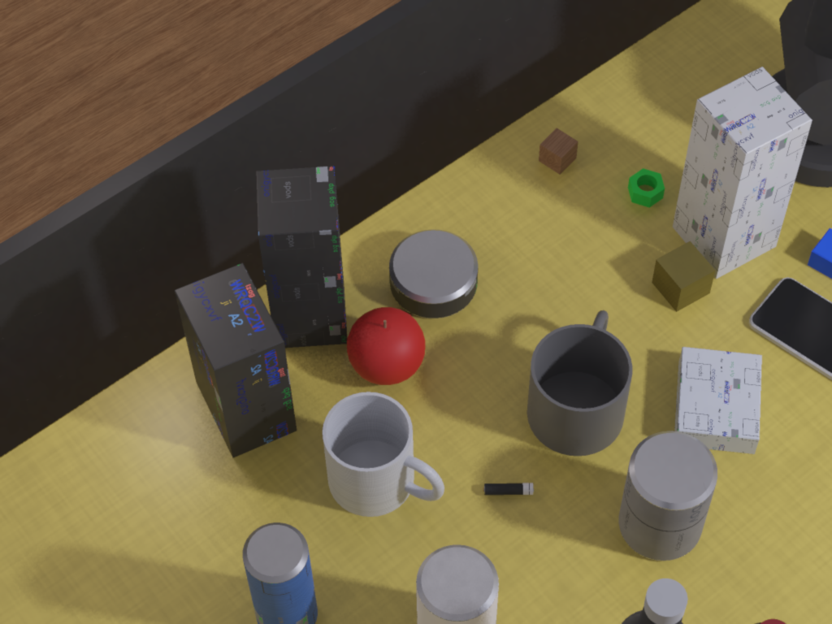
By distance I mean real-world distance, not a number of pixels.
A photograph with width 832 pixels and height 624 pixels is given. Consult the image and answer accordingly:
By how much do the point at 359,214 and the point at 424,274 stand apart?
0.271 meters

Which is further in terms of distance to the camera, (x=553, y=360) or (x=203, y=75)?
(x=203, y=75)

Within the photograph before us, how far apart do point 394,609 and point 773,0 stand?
807 mm

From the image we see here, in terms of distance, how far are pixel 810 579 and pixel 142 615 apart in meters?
0.582

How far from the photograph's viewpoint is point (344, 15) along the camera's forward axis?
2697 millimetres

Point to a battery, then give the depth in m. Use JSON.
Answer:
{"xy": [509, 488], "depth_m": 1.569}

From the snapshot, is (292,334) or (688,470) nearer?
(688,470)

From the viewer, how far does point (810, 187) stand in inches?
69.12

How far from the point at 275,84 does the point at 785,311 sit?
0.530m

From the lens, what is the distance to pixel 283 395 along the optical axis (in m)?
1.551

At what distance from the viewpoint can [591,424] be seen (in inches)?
60.93

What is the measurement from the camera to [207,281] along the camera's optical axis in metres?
1.513

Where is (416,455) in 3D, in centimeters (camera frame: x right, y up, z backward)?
(0.0, -13.1, -160.0)

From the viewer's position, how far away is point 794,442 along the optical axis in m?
1.602

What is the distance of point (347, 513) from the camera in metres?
1.569

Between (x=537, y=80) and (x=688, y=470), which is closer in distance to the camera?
(x=688, y=470)

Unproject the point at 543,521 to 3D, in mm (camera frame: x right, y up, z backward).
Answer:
(114, -186, -1563)

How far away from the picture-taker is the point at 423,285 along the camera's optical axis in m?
1.657
